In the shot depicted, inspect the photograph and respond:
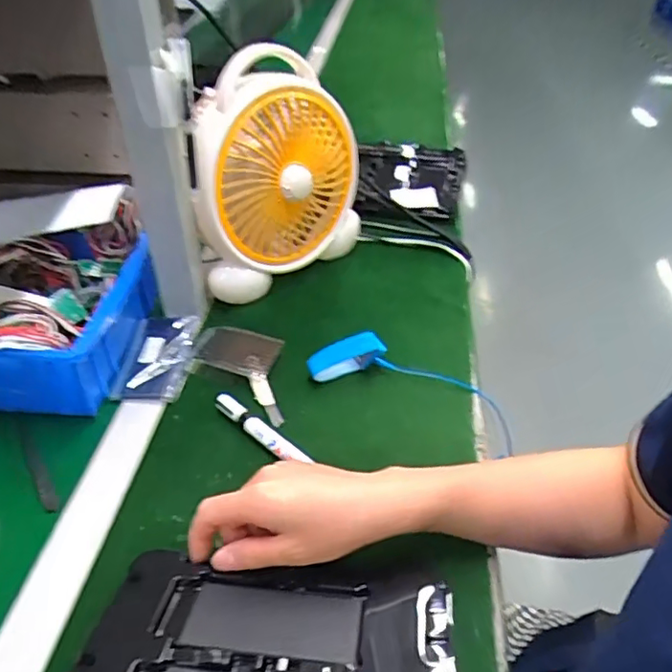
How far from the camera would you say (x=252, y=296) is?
0.69 m

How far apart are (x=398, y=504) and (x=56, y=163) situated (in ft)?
1.79

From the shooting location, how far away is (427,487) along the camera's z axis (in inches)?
16.18

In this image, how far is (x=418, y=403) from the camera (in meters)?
0.56

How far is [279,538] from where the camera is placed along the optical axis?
391 millimetres

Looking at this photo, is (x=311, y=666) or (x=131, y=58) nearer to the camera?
(x=311, y=666)

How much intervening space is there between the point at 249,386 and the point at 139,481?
0.13 meters

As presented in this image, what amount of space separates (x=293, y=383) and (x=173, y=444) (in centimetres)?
12.8

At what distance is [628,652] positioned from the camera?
0.27 m

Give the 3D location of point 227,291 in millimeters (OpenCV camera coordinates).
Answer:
(-124, -51, 672)

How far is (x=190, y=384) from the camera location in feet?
1.86

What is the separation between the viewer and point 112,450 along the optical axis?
1.708ft

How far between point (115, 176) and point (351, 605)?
0.54 meters

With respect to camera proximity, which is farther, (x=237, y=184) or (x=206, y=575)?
(x=237, y=184)

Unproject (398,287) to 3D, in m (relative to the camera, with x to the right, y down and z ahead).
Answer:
(0.076, -0.059, 0.710)

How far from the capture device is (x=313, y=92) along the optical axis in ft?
2.02

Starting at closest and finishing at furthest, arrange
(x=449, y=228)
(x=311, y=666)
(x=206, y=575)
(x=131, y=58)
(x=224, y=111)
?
(x=311, y=666), (x=206, y=575), (x=131, y=58), (x=224, y=111), (x=449, y=228)

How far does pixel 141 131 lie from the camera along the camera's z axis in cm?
51.2

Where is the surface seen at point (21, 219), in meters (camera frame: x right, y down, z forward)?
(-0.344, -0.127, 0.642)

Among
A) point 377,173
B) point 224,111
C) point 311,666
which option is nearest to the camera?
point 311,666

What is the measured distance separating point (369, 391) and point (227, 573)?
0.765 feet

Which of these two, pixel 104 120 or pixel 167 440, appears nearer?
pixel 167 440

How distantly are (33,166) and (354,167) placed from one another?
0.37 meters
